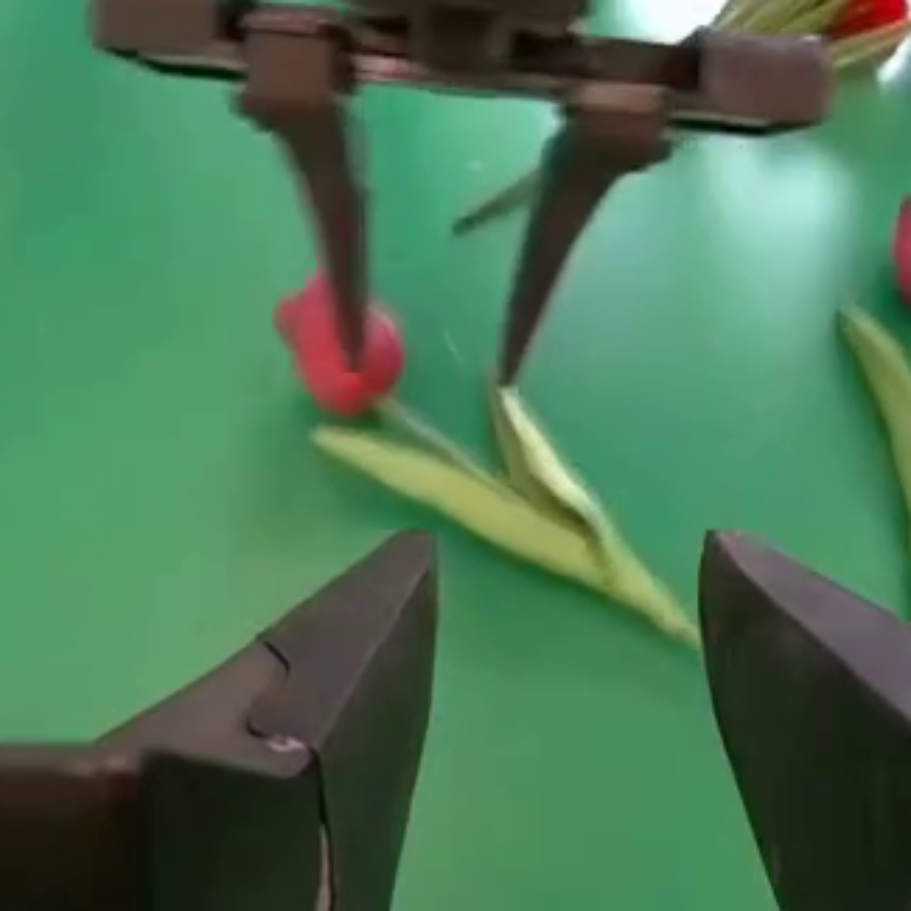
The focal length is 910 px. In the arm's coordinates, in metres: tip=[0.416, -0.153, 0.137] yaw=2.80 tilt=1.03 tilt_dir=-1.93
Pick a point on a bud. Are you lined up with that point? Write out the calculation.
Bud: at (340, 391)
Going straight down, the gripper lands at: (484, 853)
Error right in the image ≈ -0.044 m
Error up in the image ≈ 0.126 m
Image right, in the arm's axes = (cos(yaw), sin(yaw)) = (cos(2.80), sin(2.80)) = (-0.942, 0.335)
Image up, in the arm's axes = (-sin(yaw), cos(yaw)) = (-0.335, -0.942)
Move = error right × image right + error up × image up = -0.044 × (-0.942, 0.335) + 0.126 × (-0.335, -0.942) = (-0.001, -0.133) m
New position = tip + move = (0.416, -0.153) + (-0.001, -0.133) = (0.415, -0.286) m
Length of the move = √((-0.001)² + (-0.133)²) = 0.133 m
Lined up (within 0.02 m)? 0.133 ≥ 0.02, so no
